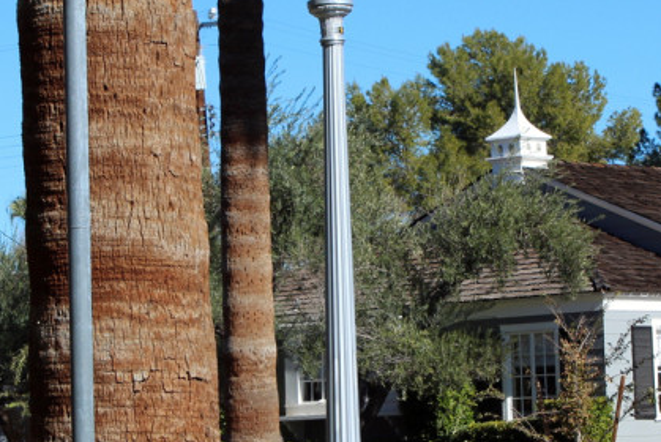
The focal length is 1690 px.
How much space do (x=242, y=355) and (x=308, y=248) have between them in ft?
23.4

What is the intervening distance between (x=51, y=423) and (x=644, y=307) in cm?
2286

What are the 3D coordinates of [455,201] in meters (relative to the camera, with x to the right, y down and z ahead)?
(2.11, -0.34, 28.61)

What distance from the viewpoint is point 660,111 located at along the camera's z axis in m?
69.8

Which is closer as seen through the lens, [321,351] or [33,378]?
[33,378]

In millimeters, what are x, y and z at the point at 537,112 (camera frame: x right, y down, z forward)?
(8207, -4295, 66971)

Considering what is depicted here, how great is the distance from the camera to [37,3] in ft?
24.7

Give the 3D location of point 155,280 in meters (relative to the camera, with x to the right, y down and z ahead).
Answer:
(-0.75, 0.25, 7.17)

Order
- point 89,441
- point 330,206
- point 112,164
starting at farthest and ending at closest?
point 330,206, point 112,164, point 89,441

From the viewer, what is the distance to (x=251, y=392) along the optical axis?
2036 cm

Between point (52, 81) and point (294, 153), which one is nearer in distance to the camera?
point (52, 81)

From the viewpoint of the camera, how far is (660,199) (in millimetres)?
33870

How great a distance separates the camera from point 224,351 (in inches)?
812

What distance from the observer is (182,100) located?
7446 mm

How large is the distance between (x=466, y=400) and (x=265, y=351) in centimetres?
903

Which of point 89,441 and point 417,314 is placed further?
point 417,314

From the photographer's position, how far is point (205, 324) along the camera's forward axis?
7337mm

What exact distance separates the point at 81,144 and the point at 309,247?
2185 centimetres

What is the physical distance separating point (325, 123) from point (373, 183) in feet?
60.6

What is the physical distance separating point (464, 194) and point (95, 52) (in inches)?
854

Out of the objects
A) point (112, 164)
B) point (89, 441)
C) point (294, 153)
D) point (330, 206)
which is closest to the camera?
point (89, 441)

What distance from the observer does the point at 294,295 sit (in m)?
28.2

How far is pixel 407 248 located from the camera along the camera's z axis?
1109 inches
